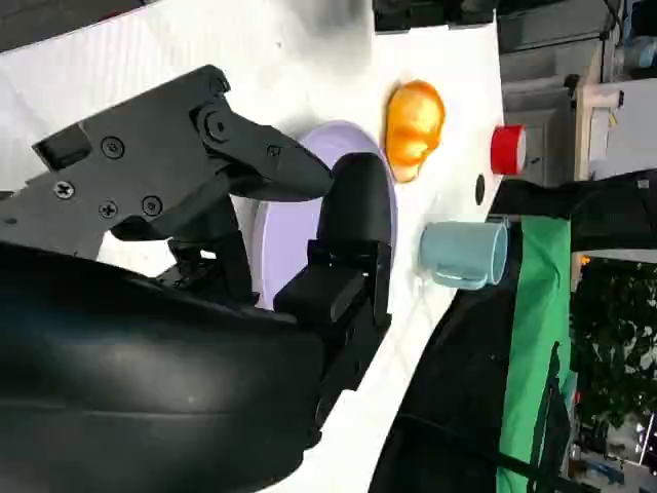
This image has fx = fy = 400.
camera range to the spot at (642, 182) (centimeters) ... 130.7
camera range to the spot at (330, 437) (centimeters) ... 40.5
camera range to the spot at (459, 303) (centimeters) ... 107.8
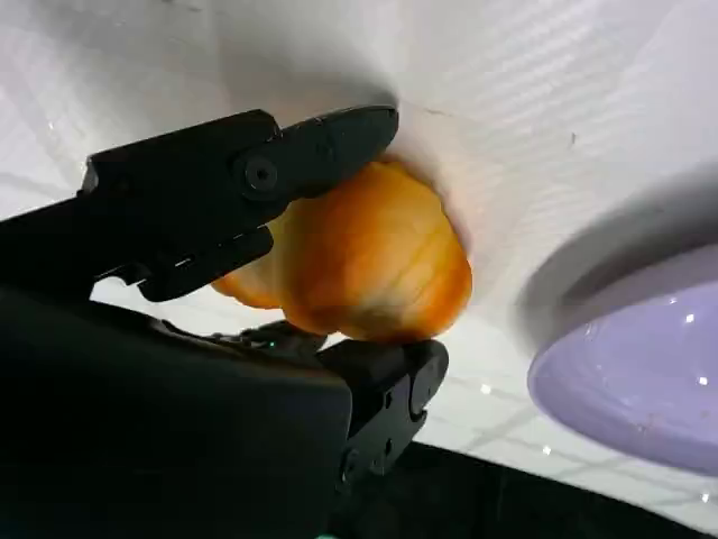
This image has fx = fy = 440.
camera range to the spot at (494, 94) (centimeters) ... 11.1
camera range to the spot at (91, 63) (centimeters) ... 13.7
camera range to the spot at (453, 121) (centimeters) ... 12.1
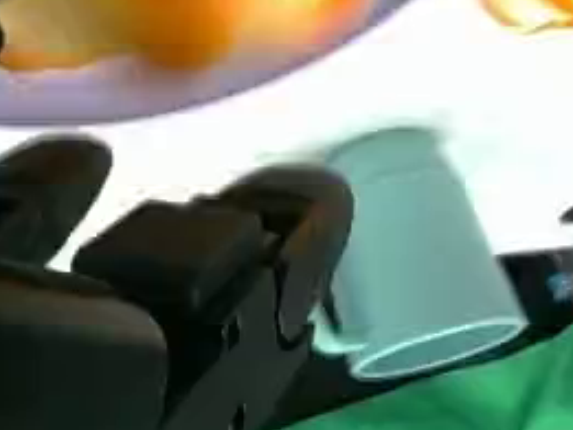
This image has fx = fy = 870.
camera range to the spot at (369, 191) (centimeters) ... 39.4
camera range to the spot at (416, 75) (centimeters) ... 36.3
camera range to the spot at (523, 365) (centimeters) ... 106.5
